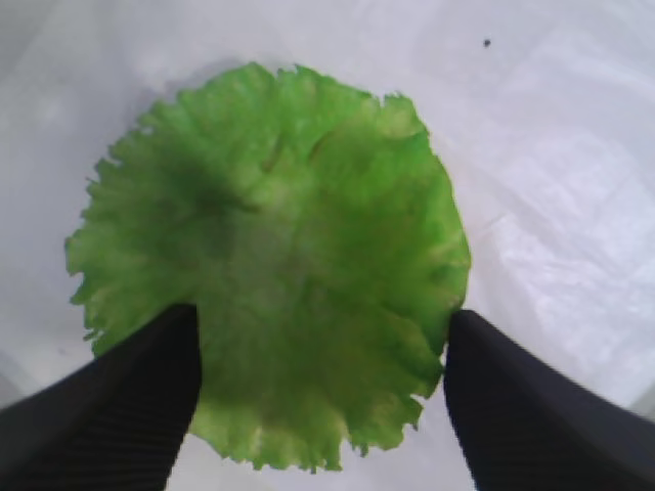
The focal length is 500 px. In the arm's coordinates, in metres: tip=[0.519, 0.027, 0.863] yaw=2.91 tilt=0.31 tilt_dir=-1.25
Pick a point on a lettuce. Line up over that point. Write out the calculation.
Lettuce: at (280, 202)
Where the gripper would land: (339, 310)
Gap right in the picture: about -0.016 m
Gap up in the picture: about 0.030 m
Picture right, in the arm's axes = (cos(yaw), sin(yaw)) = (cos(2.91), sin(2.91)) = (-0.973, 0.230)
Picture up, in the arm's axes = (-sin(yaw), cos(yaw)) = (-0.230, -0.973)
Move = gap right * picture right + gap up * picture up = -0.016 * (-0.973, 0.230) + 0.030 * (-0.230, -0.973) = (0.009, -0.033) m
Goal = tip + move = (0.519, 0.027) + (0.009, -0.033) = (0.528, -0.006) m
Length of the move = sqrt(0.009^2 + (-0.033)^2) = 0.034 m
Lined up to begin with (within 0.02 m)? 0.034 >= 0.02, so no
